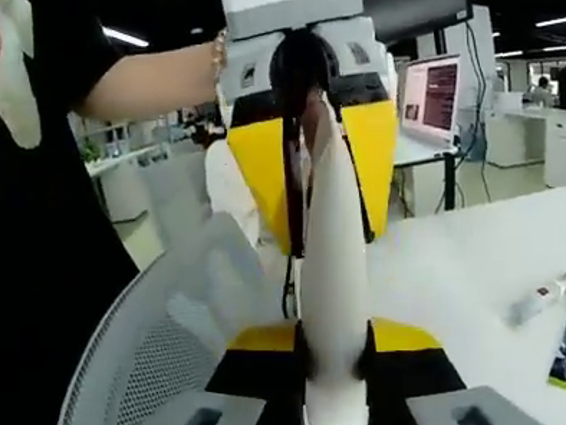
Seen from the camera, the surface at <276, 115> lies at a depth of 108 mm.
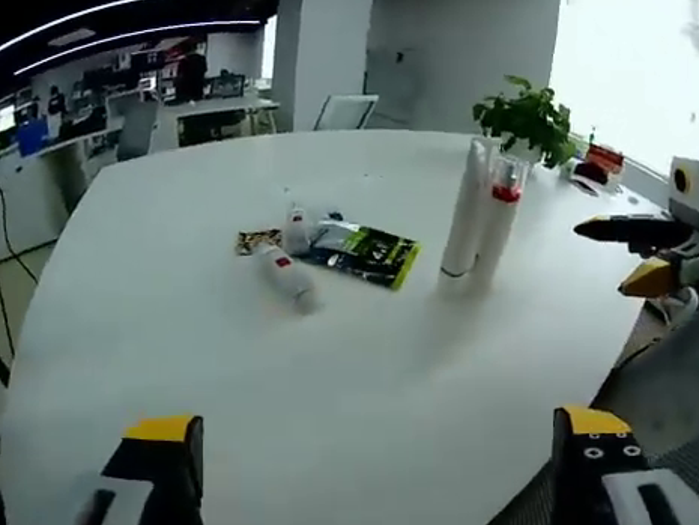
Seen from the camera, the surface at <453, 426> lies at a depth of 223 mm.
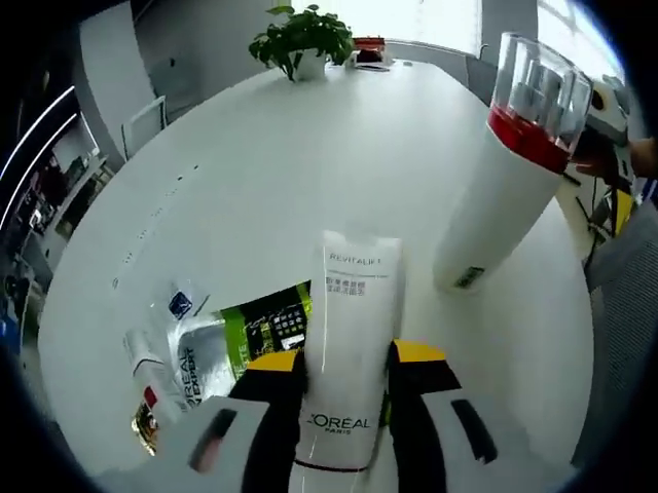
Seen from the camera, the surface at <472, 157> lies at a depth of 260 mm.
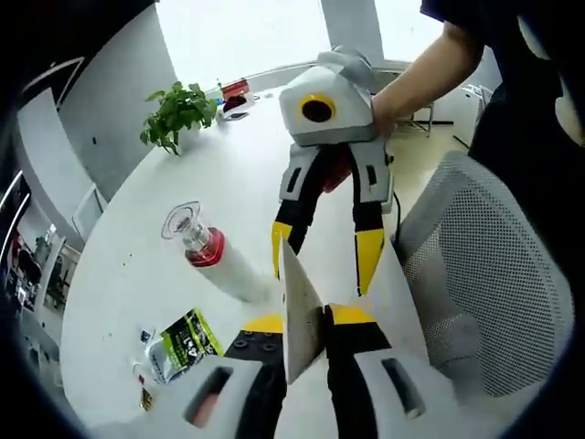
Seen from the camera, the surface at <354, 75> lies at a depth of 116 mm.
